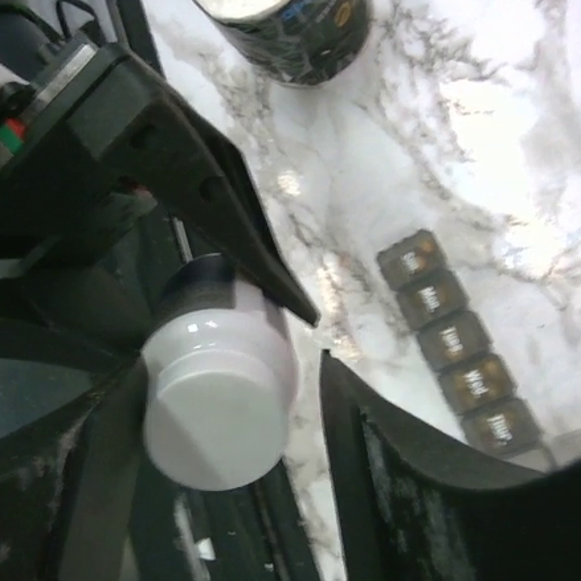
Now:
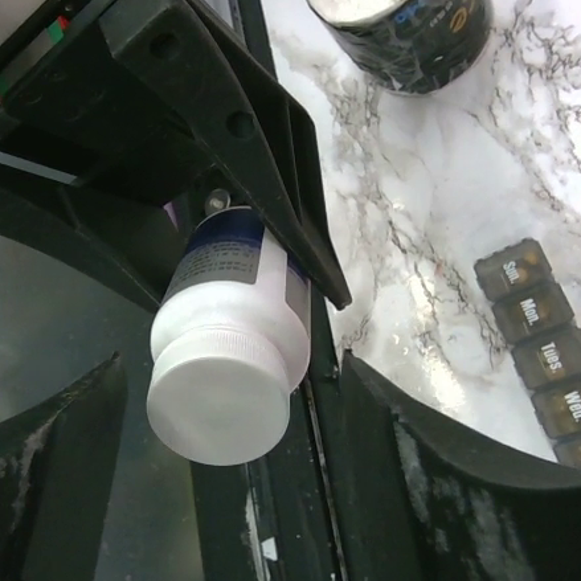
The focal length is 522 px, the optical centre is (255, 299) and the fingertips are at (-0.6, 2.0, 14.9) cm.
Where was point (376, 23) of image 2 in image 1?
[263, 20]
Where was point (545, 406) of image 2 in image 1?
[450, 386]
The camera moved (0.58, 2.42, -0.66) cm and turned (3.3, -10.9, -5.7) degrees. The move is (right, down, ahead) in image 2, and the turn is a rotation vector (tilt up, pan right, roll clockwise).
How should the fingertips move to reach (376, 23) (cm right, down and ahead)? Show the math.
In image 1: (263, 20)
Lens distortion: small
Without the rotation = (263, 20) rotated by (-3.3, 10.9, 5.7) degrees = (388, 58)
Shift in y = 58 − 23 = 35 px
Pixels from centre = 58 − 299 = -241 px
Depth = (focal length × move down − pixels from centre × move ahead) ÷ shift = (522 × 2.42 − (-241) × (-0.66)) ÷ 35 = (1263.24 − 159.06) ÷ 35 = 1104.18 ÷ 35 = 31.5 cm
Right of the camera ≈ 7.4 cm
Down from the camera ≈ -16.9 cm
From the fingertips = (right, down, depth) − fingertips = (7.4, -16.9, 31.5) − (-0.6, 2.0, 14.9) = (8.0, -18.9, 16.6) cm
Is that point where the fingertips would close? no
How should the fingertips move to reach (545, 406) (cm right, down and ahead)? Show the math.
In image 1: (450, 386)
Lens distortion: small
Without the rotation = (450, 386) rotated by (-3.3, 10.9, 5.7) degrees = (564, 454)
Shift in y = 454 − 406 = 48 px
Pixels from centre = 454 − 299 = 155 px
Depth = (focal length × move down − pixels from centre × move ahead) ÷ shift = (522 × 2.42 − 155 × (-0.66)) ÷ 48 = (1263.24 − (-102.3)) ÷ 48 = 1365.54 ÷ 48 = 28.4 cm
Right of the camera ≈ 16.1 cm
Down from the camera ≈ 5.9 cm
From the fingertips = (right, down, depth) − fingertips = (16.1, 5.9, 28.4) − (-0.6, 2.0, 14.9) = (16.7, 3.9, 13.5) cm
Is that point where the fingertips would close? no
